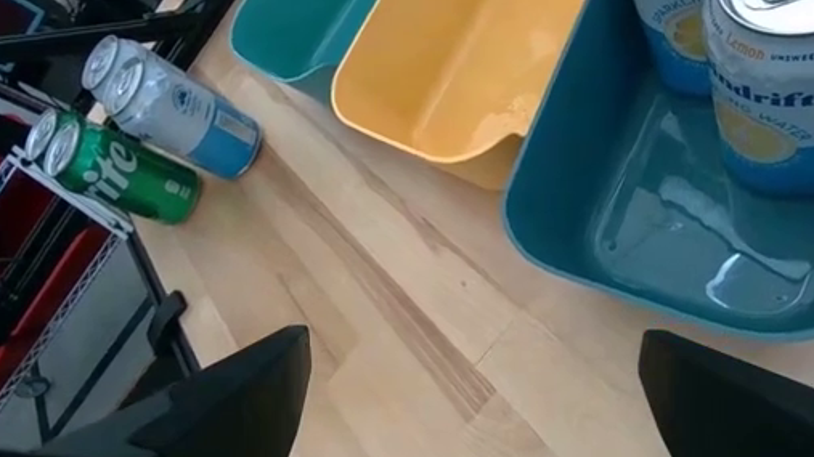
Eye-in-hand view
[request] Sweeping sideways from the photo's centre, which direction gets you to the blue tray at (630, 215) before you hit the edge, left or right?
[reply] right
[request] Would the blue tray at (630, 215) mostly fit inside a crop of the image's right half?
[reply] yes
